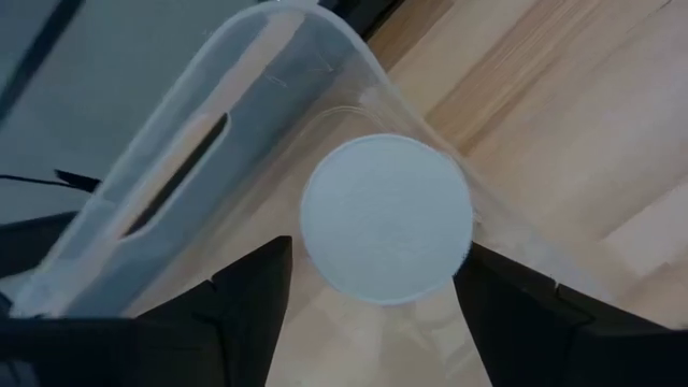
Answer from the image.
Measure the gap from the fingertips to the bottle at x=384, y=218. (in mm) The fingertips are 37 mm from the bottle at x=384, y=218.
